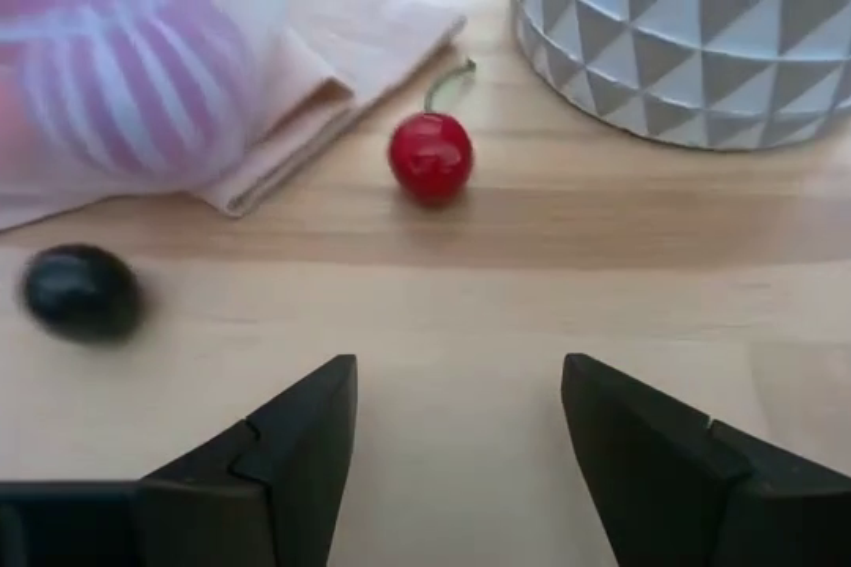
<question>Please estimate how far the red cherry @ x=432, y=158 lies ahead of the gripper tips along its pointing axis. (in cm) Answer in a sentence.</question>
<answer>In the pointing direction, the distance still to close between the jaws and the red cherry @ x=432, y=158 is 3.8 centimetres.</answer>
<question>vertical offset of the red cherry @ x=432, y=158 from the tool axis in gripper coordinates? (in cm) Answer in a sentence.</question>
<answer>For the arm to point straight at the red cherry @ x=432, y=158, its up/down shift in the gripper's frame is 4.1 centimetres up.</answer>
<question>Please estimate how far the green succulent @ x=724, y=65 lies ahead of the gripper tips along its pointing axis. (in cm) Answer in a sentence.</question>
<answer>In the pointing direction, the distance still to close between the jaws and the green succulent @ x=724, y=65 is 4.2 centimetres.</answer>
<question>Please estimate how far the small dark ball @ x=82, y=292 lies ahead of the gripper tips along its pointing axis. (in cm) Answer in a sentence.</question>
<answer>In the pointing direction, the distance still to close between the jaws and the small dark ball @ x=82, y=292 is 1.4 centimetres.</answer>
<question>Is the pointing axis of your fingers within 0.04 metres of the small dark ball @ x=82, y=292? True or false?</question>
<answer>false</answer>
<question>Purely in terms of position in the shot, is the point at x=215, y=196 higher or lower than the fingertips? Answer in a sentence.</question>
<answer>In the shot, the point at x=215, y=196 appears higher than the fingertips.</answer>
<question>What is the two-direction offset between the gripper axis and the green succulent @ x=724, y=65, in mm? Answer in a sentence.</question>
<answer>To line the gripper up with the green succulent @ x=724, y=65 in its own frame, it should move 64 millimetres to the right and 63 millimetres up.</answer>
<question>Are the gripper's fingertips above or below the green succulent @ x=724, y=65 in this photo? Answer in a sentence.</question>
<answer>The gripper's fingertips appear below the green succulent @ x=724, y=65 in the photo.</answer>
